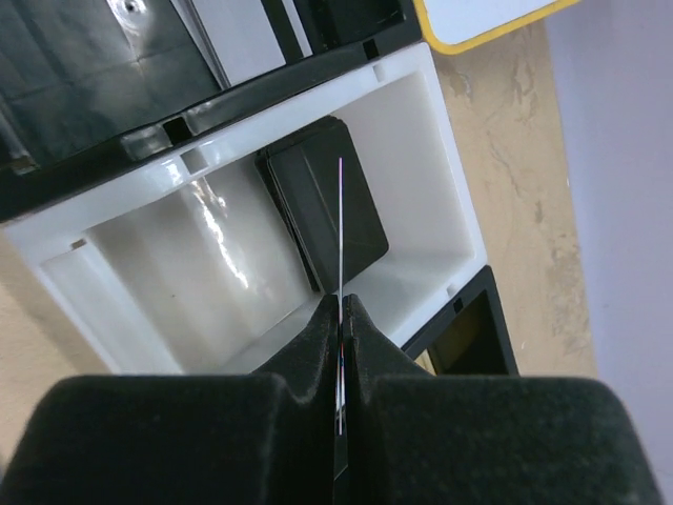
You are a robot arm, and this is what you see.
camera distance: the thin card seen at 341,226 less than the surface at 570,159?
yes
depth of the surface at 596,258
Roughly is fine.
I'd say 49 cm.
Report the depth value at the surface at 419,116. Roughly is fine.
It's roughly 20 cm from the lens.
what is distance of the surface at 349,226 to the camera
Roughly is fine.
It's 24 cm away.
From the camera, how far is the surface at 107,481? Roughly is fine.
3 cm.
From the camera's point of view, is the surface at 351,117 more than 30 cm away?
no
